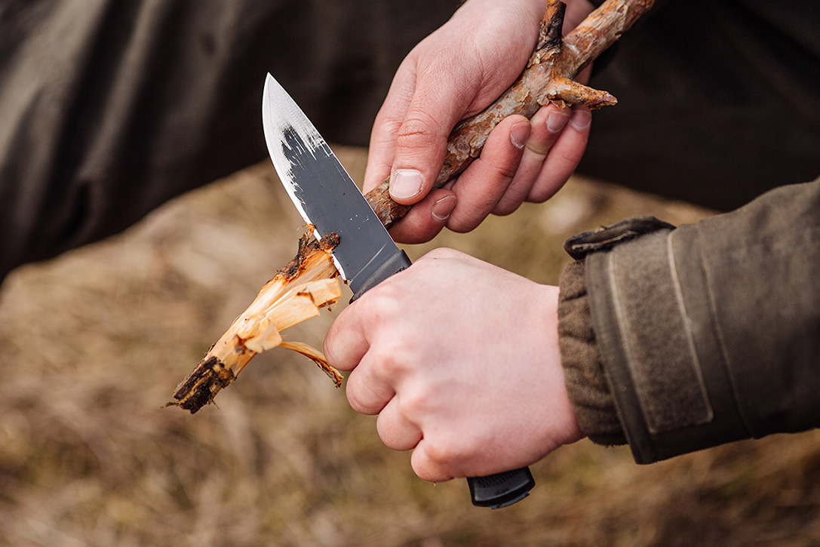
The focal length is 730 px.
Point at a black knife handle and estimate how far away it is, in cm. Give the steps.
Position in the image: (478, 487)
Endpoints: (373, 260), (510, 503)
Span in pixels = sqrt((510 - 373)^2 + (503 - 260)^2) = 279 px
Actual span: about 12.4 cm
Distance = focal length * actual span / span in pixels = 730 * 12.4 / 279 = 32.4 cm
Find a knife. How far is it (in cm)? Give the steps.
Position in the image: (354, 235)
Endpoints: (265, 81), (511, 503)
Span in pixels = sqrt((511 - 265)^2 + (503 - 81)^2) = 488 px
Actual span: about 24.1 cm
Distance = focal length * actual span / span in pixels = 730 * 24.1 / 488 = 36.1 cm
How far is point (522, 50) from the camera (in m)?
0.399
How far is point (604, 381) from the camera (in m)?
0.296
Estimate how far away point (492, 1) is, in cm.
40.9
